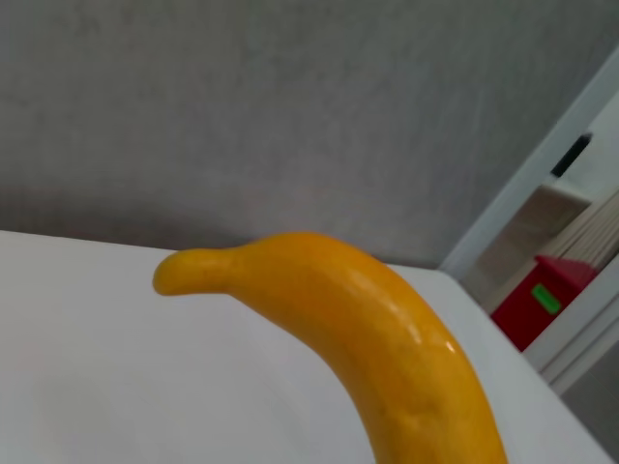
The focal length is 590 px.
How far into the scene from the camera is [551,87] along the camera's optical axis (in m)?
0.634

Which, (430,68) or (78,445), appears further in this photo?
(430,68)

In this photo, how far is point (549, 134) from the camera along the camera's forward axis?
2.261ft

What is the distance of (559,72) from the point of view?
62.3 cm

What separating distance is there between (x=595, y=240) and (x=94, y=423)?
6.501 feet

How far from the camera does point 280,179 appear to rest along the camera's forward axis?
55.6cm

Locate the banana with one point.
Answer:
[376, 333]

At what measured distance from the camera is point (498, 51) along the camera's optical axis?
0.564m

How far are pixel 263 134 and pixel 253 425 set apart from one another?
0.801ft

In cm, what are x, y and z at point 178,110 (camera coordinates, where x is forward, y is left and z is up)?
(46.3, 9.7, 9.7)

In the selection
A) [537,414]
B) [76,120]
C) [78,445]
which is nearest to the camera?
[78,445]

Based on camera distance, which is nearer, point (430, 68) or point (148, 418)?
point (148, 418)

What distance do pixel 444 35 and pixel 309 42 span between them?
0.132m

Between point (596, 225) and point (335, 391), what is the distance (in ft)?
5.933

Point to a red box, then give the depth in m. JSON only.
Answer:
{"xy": [537, 304], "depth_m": 1.757}

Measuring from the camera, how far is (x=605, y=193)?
1.989 meters

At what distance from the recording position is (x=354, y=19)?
0.474m

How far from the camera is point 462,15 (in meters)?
0.518

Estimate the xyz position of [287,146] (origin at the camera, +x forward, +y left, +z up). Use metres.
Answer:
(0.533, 0.014, 0.080)
